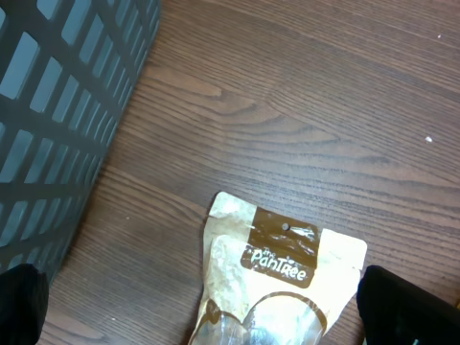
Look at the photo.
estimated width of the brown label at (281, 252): 7 cm
